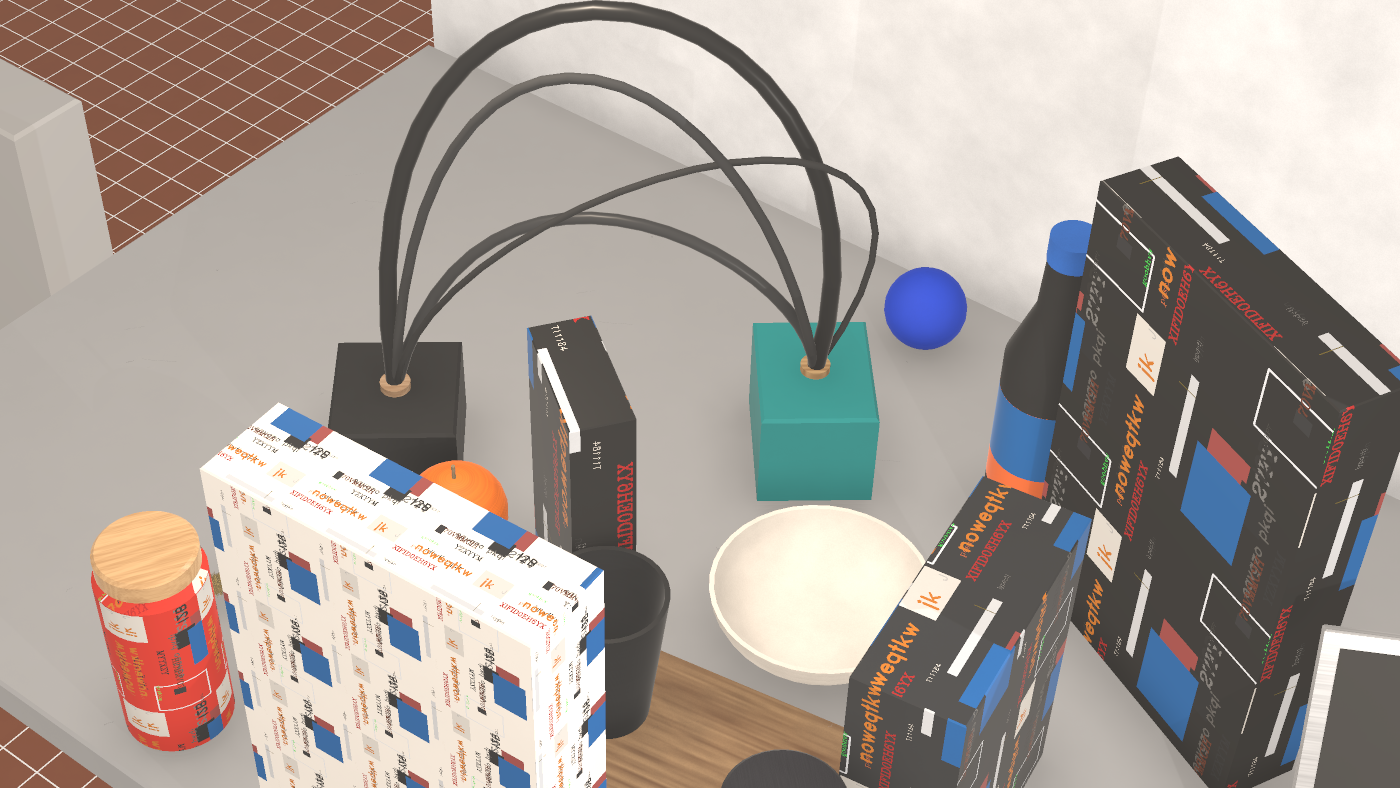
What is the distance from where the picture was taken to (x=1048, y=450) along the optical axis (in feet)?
4.312

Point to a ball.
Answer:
(925, 308)

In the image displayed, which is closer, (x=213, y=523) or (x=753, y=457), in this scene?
(x=213, y=523)

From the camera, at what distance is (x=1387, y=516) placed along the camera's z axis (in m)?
1.406

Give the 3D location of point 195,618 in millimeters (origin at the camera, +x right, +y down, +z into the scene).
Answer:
(-273, 121, 1182)

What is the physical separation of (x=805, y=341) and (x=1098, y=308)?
0.722ft

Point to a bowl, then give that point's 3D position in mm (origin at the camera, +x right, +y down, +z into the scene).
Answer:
(810, 589), at (68, 120, 1343)

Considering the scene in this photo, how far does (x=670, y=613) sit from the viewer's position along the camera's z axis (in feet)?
4.370

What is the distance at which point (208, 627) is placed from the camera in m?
1.198

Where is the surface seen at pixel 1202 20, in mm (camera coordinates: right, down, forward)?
(306, -227, 1328)

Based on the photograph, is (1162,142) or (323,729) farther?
(1162,142)

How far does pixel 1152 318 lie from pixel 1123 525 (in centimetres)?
14.7

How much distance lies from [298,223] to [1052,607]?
717 millimetres

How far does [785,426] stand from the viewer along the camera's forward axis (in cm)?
135.6

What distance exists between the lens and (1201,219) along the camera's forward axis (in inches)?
44.60

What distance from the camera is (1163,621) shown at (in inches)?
48.57

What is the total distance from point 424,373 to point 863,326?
0.285 m

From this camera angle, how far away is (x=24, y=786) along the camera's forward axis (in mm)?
2130

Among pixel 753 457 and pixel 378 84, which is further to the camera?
pixel 378 84
